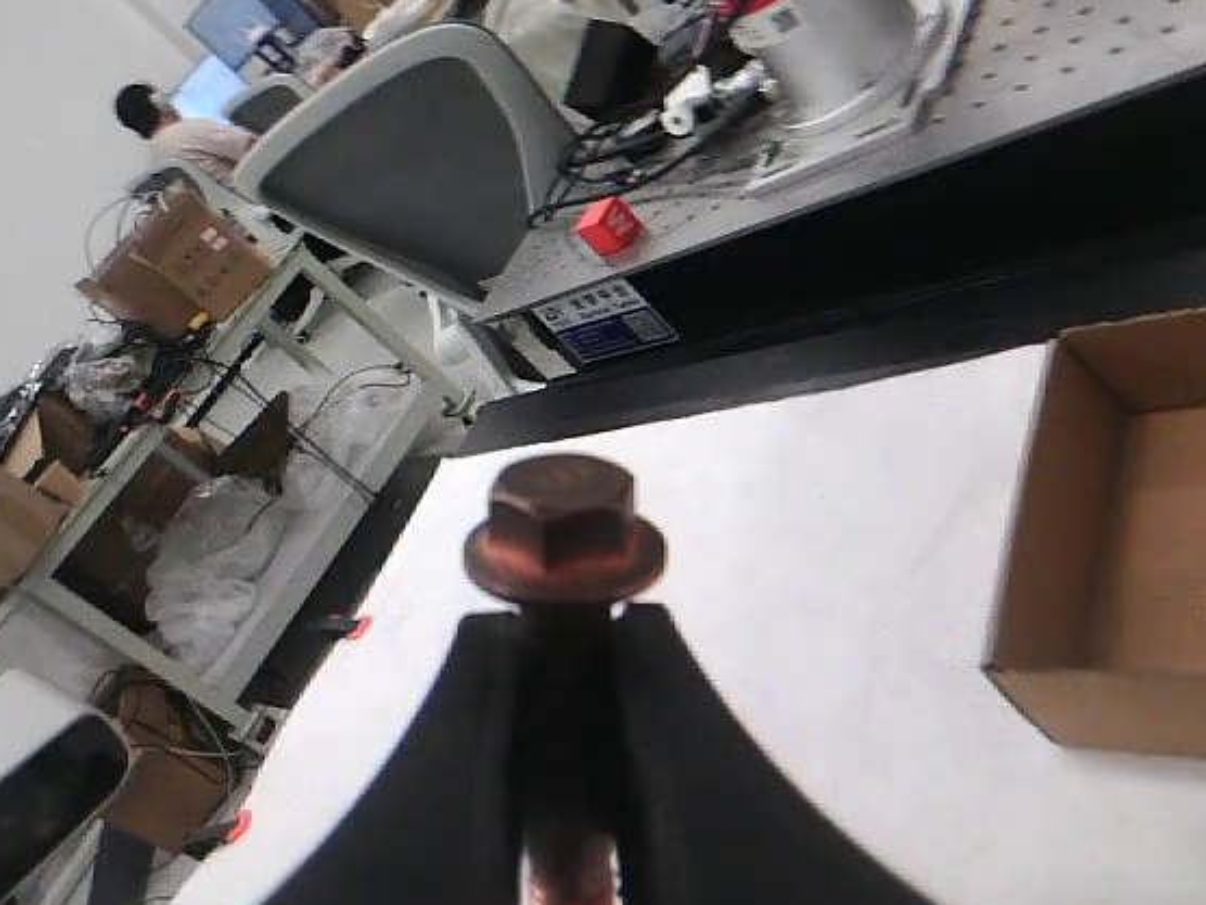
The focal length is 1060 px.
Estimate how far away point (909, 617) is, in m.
0.457
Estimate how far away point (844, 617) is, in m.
0.483
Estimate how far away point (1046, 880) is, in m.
0.345
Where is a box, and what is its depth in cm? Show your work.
Position in the image: (1118, 613)
Opposite edges: (1112, 324), (1112, 747)
Apparent size = 747 - 324 = 423 px
Actual size ≈ 15.7 cm
Depth = focal length * actual size / apparent size = 1060 * 15.7 / 423 = 39.3 cm
